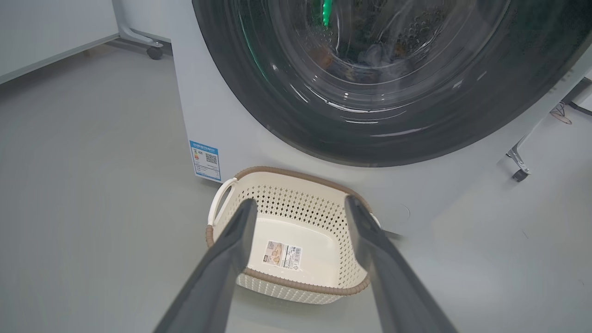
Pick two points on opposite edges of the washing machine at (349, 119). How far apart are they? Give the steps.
Actual span ~ 57.3 cm
Opposite edges: (184, 119), (541, 119)
Span in the image = 541 - 184 = 357 px
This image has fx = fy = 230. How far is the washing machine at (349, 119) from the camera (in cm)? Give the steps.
Depth = focal length * actual span / span in the image = 230 * 57.3 / 357 = 36.9 cm
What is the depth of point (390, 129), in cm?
34.5
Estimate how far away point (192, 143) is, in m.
0.48
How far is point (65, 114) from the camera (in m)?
0.63
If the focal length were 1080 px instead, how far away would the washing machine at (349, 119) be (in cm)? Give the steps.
Depth = focal length * actual span / span in the image = 1080 * 57.3 / 357 = 173.3 cm
